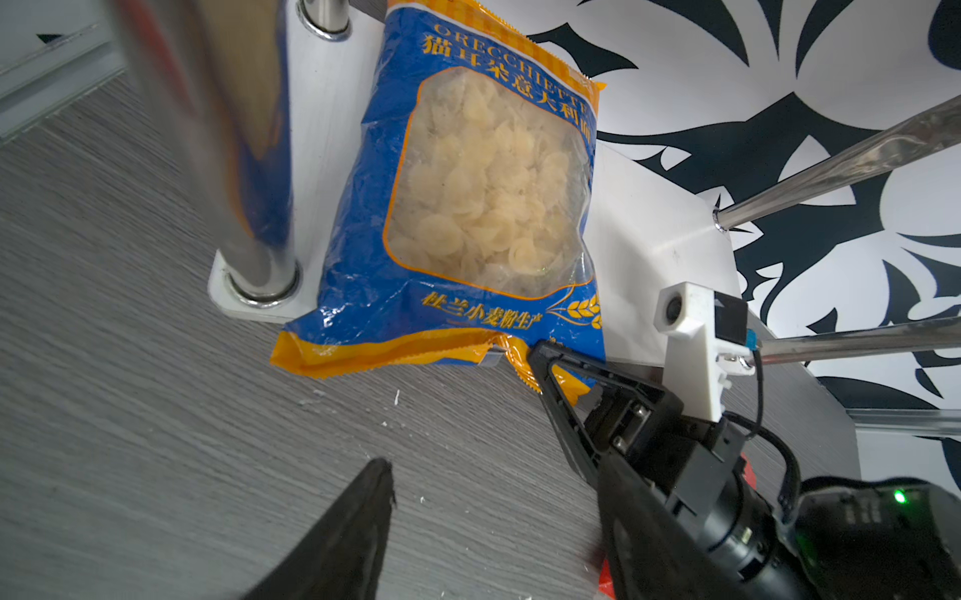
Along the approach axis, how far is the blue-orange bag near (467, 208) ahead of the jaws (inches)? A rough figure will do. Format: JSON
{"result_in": 5}
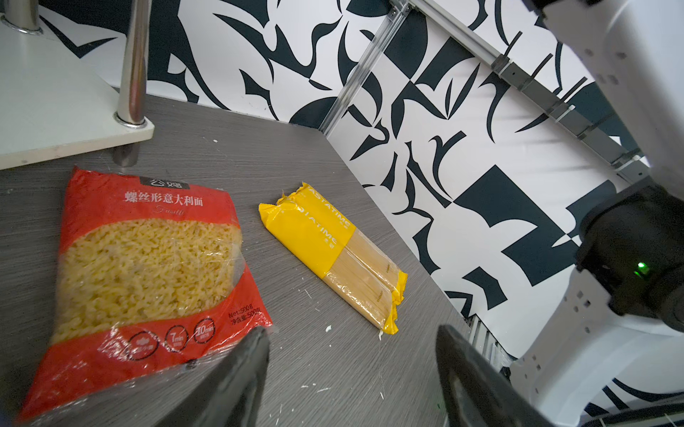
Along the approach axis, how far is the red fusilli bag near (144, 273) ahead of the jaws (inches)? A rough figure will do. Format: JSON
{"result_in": 5}
